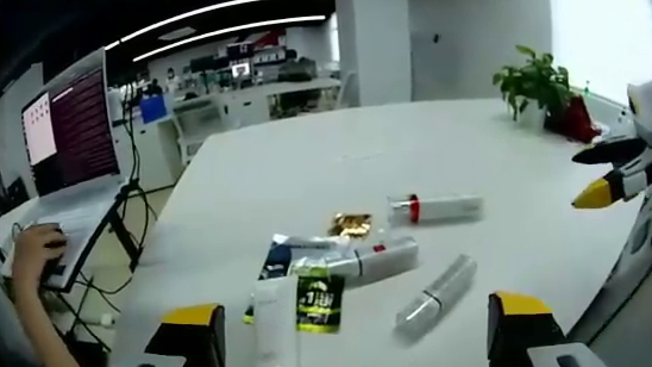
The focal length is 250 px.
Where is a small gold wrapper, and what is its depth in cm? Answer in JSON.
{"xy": [353, 225], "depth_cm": 40.8}
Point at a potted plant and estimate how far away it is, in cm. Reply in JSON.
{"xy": [537, 87], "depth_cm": 73.4}
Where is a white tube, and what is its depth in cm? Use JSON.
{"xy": [277, 355], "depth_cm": 19.6}
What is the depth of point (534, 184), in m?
0.48
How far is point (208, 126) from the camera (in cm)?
170.9
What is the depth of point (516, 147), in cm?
68.0
